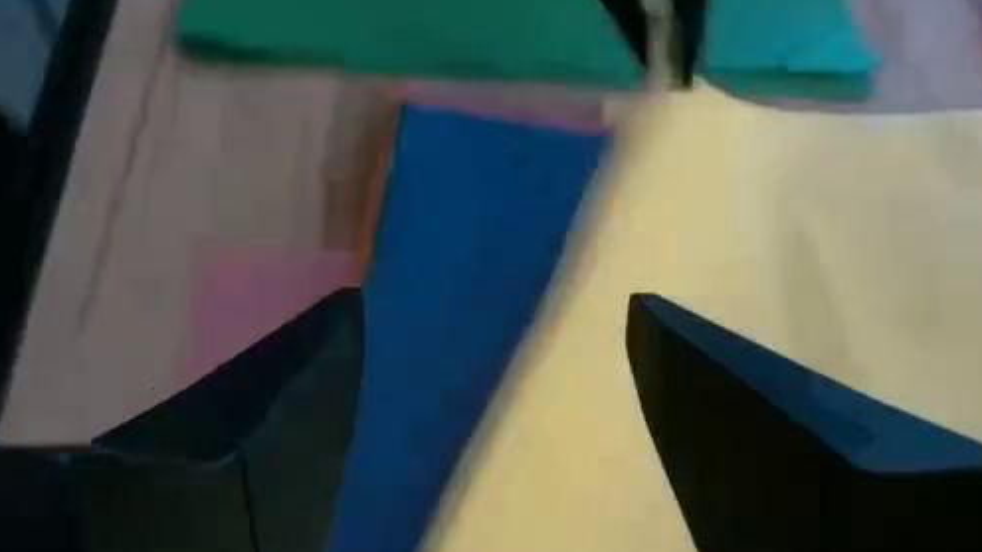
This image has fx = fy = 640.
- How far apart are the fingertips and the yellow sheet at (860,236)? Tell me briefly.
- The gap is 20.8cm.
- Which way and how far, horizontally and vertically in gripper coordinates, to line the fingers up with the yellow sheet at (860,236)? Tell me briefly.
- Go 15.3cm right and 4.1cm down.
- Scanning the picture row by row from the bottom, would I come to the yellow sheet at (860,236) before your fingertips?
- No.
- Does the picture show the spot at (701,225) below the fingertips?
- No.
